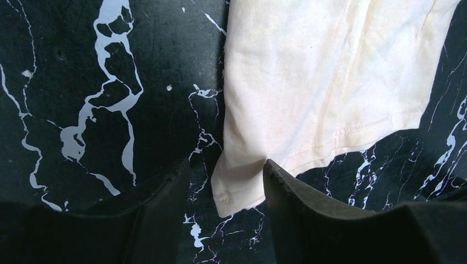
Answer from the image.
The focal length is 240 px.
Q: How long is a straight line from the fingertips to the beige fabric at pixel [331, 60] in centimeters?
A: 9.4
